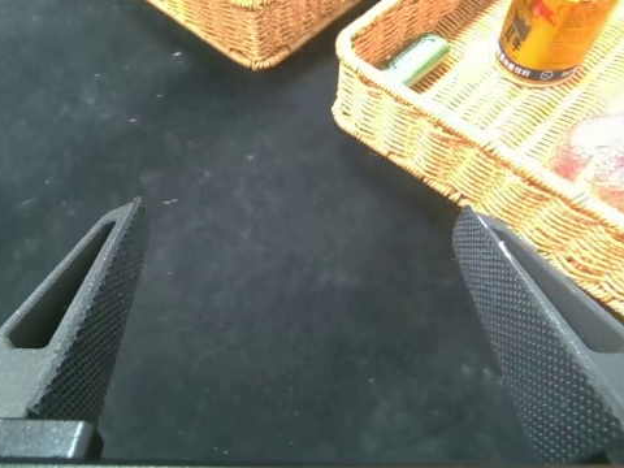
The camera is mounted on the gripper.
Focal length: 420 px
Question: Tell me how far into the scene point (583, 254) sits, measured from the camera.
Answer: 0.269 m

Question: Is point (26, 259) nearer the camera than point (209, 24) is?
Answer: yes

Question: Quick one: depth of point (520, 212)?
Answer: 0.283 m

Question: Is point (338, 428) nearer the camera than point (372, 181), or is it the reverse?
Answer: point (338, 428)

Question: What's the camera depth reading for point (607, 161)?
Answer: 0.257 m

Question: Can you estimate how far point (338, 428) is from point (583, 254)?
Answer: 0.179 m

